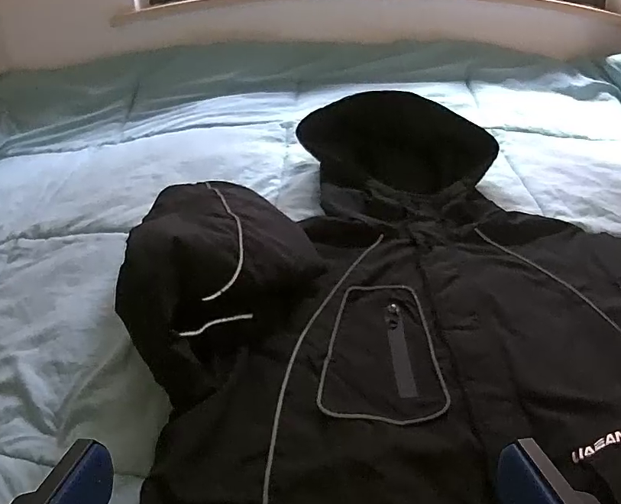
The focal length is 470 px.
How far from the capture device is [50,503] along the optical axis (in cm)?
7.6

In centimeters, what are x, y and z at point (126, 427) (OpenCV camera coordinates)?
(-16.1, 14.9, 36.8)

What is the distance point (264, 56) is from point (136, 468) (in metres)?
0.921

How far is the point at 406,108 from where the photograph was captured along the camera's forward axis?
0.641 metres

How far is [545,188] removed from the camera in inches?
26.03

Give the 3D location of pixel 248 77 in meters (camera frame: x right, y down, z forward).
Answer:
(-0.136, -0.389, 0.994)

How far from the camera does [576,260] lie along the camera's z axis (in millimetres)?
512

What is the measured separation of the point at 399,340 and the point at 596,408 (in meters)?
0.194

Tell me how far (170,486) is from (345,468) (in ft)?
0.422

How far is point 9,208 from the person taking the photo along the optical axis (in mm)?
686

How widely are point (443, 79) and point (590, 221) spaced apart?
0.527 meters

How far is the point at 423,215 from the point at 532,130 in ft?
1.375

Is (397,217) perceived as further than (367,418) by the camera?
Yes

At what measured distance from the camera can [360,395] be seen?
37.9 cm

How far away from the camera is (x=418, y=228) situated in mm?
561

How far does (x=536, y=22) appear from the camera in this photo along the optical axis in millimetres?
982

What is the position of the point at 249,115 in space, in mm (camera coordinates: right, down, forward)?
(-117, -264, 884)

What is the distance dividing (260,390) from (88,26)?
102.4cm

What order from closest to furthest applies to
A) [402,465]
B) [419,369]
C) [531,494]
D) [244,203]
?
1. [531,494]
2. [402,465]
3. [419,369]
4. [244,203]

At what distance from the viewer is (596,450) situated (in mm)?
288

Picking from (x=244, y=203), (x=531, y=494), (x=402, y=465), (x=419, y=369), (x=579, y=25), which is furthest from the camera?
(x=579, y=25)

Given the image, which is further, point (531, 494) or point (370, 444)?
point (370, 444)

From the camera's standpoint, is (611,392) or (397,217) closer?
(611,392)
